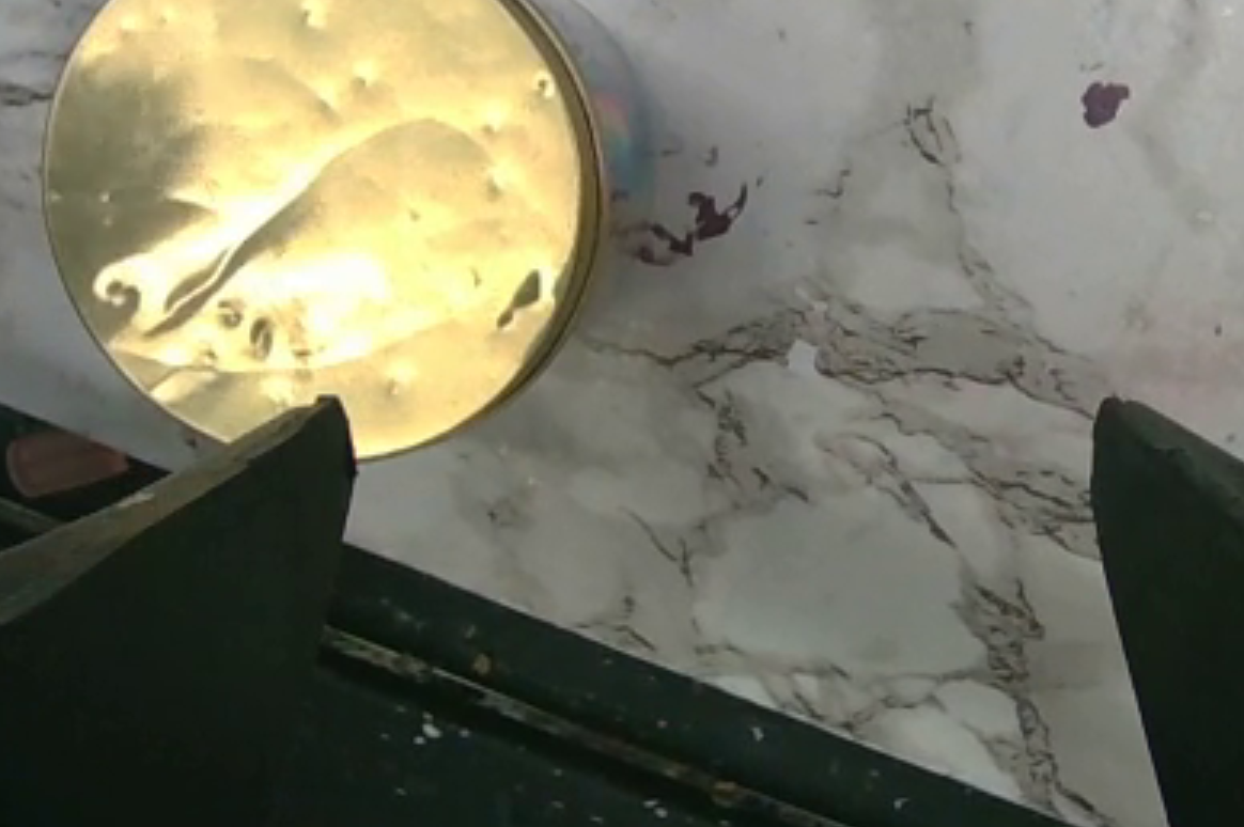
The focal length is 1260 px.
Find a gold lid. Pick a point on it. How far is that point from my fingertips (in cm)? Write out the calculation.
Where the fingertips would meet: at (717, 440), depth: about 14.9 cm
Gold lid: at (325, 161), depth: about 18.4 cm
Ahead = object depth - fingertip depth = 18.4 - 14.9 = 3.5 cm
Right of the fingertips: about -5.9 cm
Down from the fingertips: about -3.6 cm
Distance = sqrt(ahead^2 + right^2 + down^2) = sqrt(3.5^2 + (-5.9)^2 + (-3.6)^2) = 7.7 cm
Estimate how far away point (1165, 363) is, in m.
0.243
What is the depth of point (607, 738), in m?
0.272
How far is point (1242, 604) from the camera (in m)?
0.103
